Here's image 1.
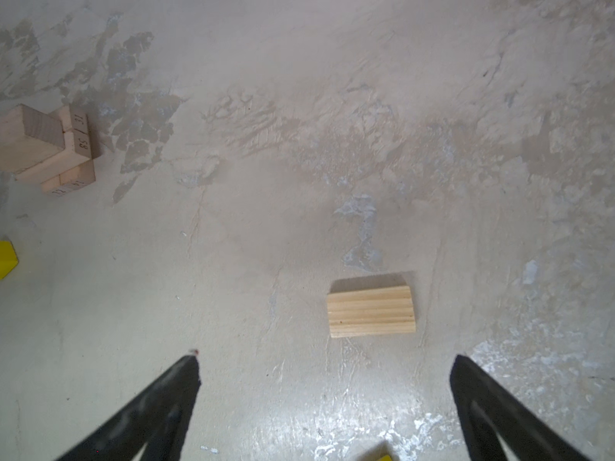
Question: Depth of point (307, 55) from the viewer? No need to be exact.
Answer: Approx. 23 cm

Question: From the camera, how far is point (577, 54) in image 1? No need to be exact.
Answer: Approx. 17 cm

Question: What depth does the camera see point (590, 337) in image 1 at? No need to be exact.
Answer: Approx. 15 cm

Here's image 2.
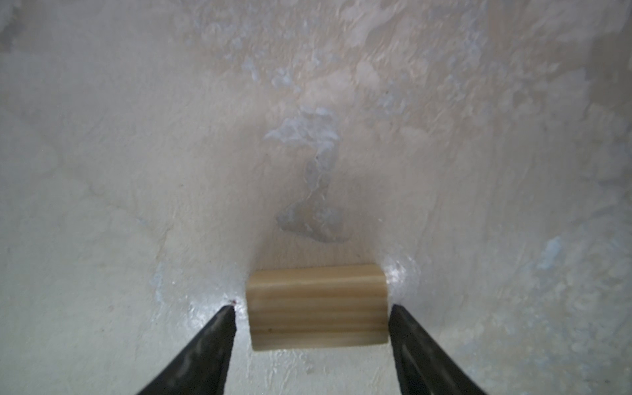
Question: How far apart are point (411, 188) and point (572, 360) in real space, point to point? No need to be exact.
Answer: Approx. 12 cm

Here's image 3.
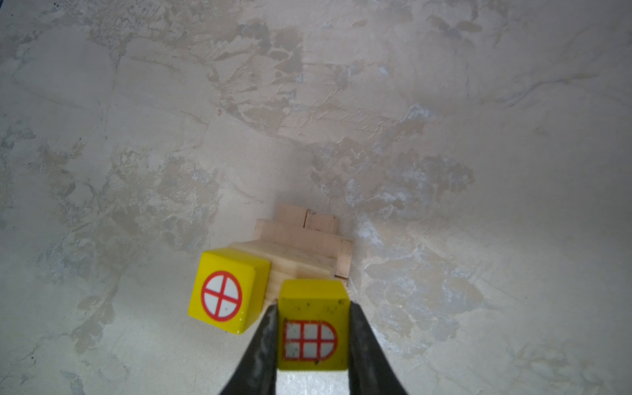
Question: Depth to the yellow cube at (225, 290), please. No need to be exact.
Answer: Approx. 10 cm

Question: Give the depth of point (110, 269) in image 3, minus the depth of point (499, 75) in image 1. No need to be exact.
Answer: 4 cm

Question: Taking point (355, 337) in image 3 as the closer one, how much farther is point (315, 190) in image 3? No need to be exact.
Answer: Approx. 12 cm

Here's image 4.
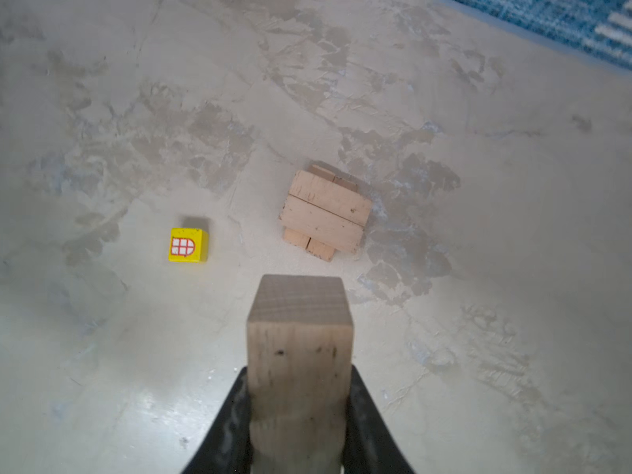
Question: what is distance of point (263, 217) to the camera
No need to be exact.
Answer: Approx. 26 cm

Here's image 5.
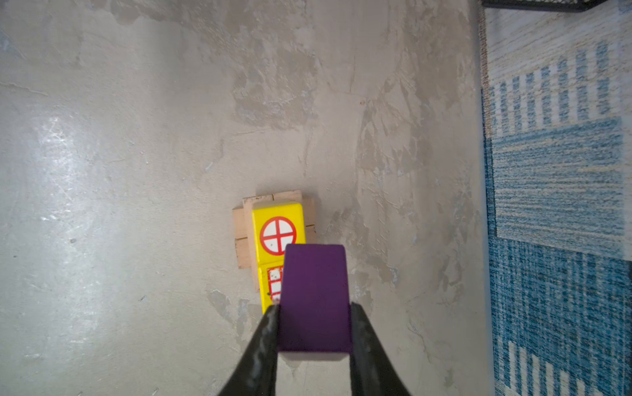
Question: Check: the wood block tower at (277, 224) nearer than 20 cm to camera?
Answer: Yes

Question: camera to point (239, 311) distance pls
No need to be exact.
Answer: Approx. 21 cm

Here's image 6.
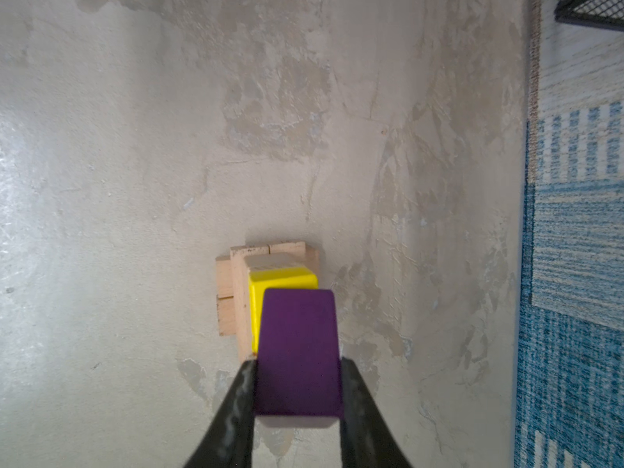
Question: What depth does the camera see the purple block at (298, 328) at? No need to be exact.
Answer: Approx. 10 cm

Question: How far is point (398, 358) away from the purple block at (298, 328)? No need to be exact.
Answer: Approx. 19 cm

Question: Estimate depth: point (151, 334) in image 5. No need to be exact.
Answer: Approx. 19 cm

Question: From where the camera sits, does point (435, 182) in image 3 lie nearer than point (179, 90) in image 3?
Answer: Yes

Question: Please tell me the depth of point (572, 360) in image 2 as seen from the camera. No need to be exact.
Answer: Approx. 11 cm

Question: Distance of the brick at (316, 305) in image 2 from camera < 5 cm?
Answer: No

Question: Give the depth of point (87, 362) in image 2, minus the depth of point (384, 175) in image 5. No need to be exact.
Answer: -14 cm

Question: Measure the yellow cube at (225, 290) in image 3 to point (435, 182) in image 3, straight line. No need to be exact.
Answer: Approx. 16 cm

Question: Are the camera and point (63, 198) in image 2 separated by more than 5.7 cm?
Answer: Yes

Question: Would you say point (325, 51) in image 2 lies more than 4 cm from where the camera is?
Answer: Yes

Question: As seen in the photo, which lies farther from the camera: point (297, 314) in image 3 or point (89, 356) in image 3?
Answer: Point (89, 356) in image 3

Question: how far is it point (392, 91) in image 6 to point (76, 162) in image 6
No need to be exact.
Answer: Approx. 24 cm

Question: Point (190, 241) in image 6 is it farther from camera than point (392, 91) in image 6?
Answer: No

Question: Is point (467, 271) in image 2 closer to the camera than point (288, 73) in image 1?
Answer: Yes

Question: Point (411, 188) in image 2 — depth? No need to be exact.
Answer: Approx. 10 cm

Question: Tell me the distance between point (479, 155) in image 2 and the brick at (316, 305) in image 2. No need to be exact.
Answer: Approx. 9 cm

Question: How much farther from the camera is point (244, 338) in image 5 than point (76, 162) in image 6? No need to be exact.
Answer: 6 cm

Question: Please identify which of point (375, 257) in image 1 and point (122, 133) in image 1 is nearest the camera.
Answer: Point (375, 257) in image 1

